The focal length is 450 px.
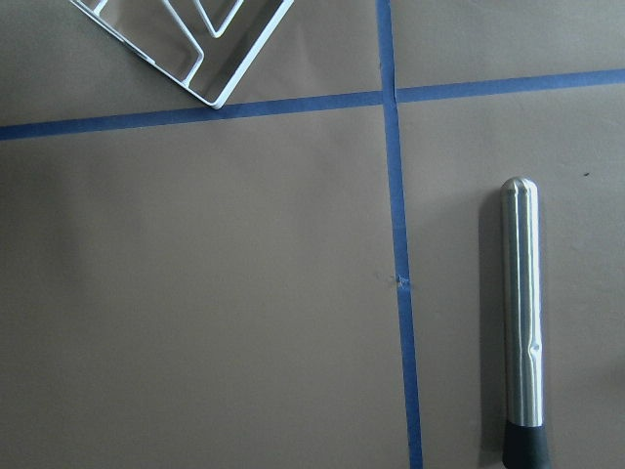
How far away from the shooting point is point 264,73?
323mm

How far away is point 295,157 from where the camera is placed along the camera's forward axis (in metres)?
0.328

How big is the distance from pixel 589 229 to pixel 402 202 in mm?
137

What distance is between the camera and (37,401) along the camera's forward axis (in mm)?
343

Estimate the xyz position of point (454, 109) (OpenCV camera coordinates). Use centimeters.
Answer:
(10.1, -9.1, 32.3)

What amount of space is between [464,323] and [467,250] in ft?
0.178

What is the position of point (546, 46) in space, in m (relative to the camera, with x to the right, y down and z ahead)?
(0.165, -0.134, 0.319)

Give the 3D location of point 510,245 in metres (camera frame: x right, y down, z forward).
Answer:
(0.138, 0.006, 0.318)

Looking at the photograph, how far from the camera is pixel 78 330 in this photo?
339 millimetres

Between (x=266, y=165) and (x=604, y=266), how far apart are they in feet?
0.845

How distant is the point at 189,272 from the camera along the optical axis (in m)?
0.335

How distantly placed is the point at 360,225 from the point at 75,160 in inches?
8.36

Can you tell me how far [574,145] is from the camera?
32.4 centimetres

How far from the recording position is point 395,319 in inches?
13.21

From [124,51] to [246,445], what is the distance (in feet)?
0.992

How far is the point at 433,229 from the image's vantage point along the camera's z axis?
330 millimetres

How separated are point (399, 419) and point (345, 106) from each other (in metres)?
0.235

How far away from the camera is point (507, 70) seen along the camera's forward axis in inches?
12.63
